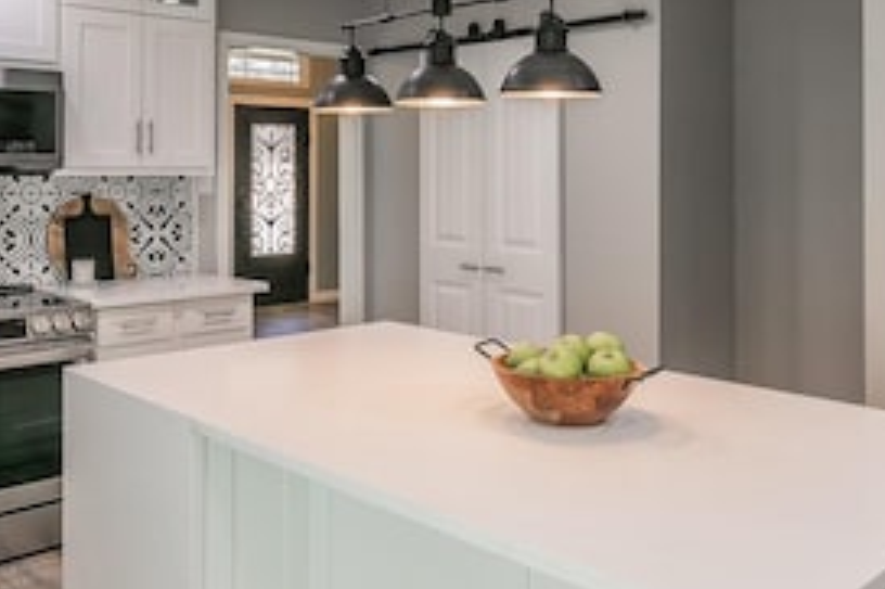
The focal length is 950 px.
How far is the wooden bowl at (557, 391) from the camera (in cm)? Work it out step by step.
Endpoints: (481, 357), (661, 368)
Actual span ≈ 34.9 cm
Apparent span = √((661 − 481)² + (368 − 357)²) = 180 px
Distance = focal length × actual span ÷ apparent span = 950 × 34.9 ÷ 180 = 184.2 cm
